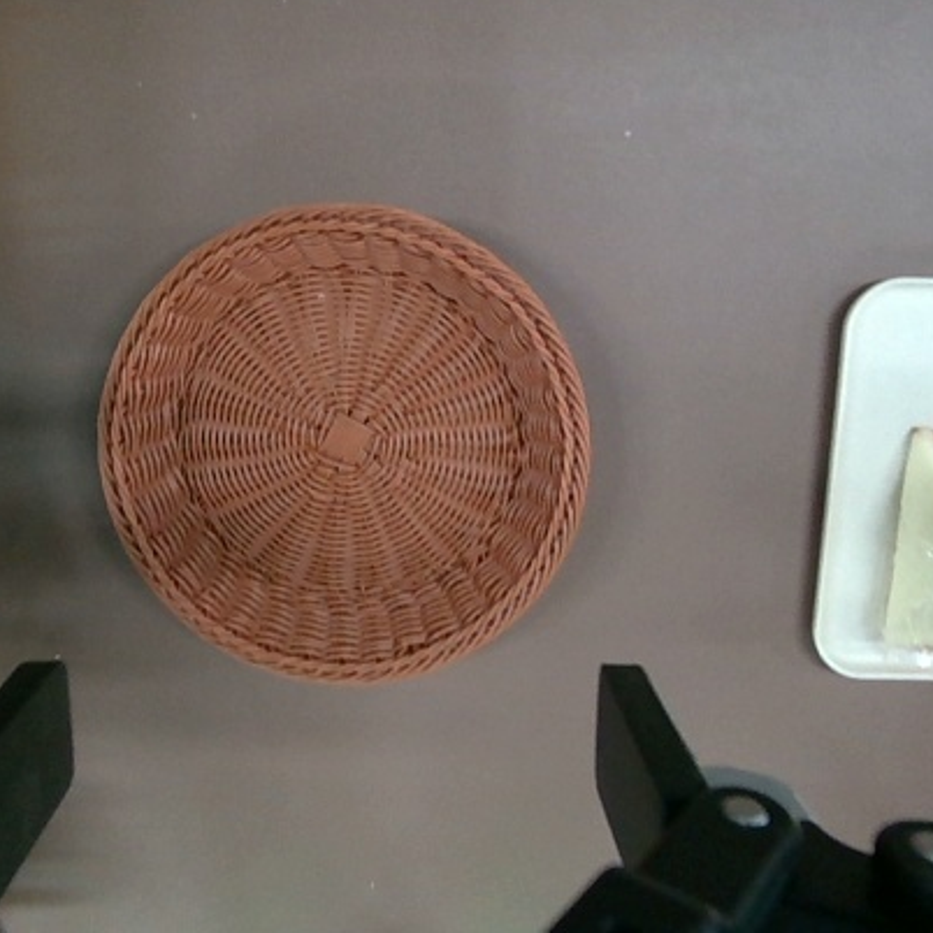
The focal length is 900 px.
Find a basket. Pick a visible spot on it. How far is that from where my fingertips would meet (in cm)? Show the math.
Where the fingertips would meet: at (341, 676), depth ≈ 16.3 cm
Basket: at (342, 423), depth ≈ 57.2 cm
Forward = object depth − fingertip depth = 57.2 − 16.3 = 40.9 cm
Right of the fingertips ≈ -2.9 cm
Down from the fingertips ≈ -3.0 cm
Distance = √(forward² + right² + down²) = √(40.9² + (-2.9)² + (-3.0)²) = 41.1 cm
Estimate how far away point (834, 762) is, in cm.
61.8
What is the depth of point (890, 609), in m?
0.593
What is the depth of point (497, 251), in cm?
56.3
